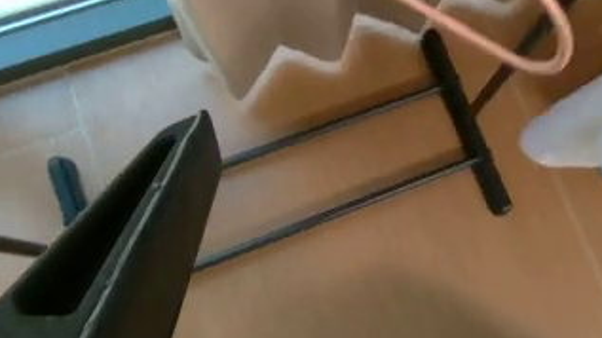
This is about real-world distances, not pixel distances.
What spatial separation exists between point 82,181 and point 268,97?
1.253ft

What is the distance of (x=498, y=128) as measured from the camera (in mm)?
1233

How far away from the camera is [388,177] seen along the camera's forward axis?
1206 mm

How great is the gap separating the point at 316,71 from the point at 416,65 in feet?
0.678

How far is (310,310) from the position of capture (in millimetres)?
1169

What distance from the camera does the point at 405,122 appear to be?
1.231m

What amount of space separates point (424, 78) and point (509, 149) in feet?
0.747

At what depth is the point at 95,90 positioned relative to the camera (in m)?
1.292

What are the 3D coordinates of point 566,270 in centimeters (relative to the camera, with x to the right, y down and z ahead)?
(52.2, 20.1, 115.2)

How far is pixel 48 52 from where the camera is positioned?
1.260 m

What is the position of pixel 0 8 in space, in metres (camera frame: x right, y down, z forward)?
(-0.547, -0.300, 1.242)

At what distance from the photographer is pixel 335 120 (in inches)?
48.34

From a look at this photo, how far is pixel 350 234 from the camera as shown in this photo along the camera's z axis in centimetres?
119.7

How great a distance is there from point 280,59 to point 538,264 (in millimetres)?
661

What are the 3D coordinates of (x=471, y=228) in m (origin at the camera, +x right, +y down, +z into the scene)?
(0.338, 0.118, 1.184)

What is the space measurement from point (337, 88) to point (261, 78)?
153mm

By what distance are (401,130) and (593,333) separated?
54.5 cm

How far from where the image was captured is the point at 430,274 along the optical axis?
1.169 m
